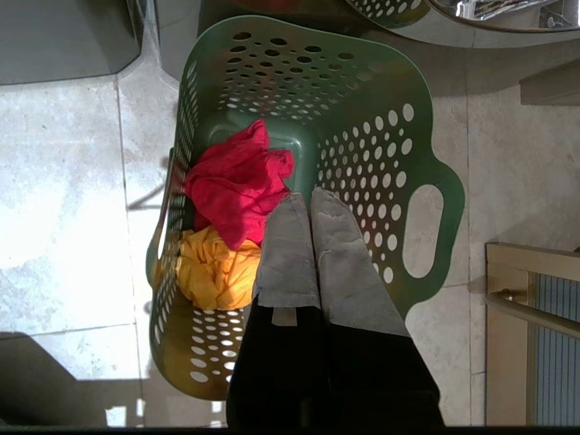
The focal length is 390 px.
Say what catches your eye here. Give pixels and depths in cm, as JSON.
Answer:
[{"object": "laundry basket", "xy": [434, 175], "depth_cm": 43.6}]

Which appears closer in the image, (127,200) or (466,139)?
(127,200)

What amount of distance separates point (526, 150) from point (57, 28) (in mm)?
909

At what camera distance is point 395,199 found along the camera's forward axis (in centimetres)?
49.4

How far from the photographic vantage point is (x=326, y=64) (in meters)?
0.48

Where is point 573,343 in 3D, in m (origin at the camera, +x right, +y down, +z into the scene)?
(0.494, 0.220, 0.696)

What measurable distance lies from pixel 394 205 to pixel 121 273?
46.4 cm

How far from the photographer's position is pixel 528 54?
0.58 m

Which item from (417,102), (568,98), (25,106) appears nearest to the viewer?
(417,102)

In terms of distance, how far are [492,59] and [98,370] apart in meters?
0.80

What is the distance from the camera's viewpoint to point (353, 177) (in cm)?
59.5

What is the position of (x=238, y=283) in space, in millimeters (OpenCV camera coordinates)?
(-79, 99, 588)

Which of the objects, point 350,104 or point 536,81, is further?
point 536,81

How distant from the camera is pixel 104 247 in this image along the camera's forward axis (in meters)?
0.65

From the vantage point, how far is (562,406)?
73.0 cm

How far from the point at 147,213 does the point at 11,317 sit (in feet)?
0.89

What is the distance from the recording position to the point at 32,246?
61.9 cm

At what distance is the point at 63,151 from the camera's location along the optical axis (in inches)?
24.67
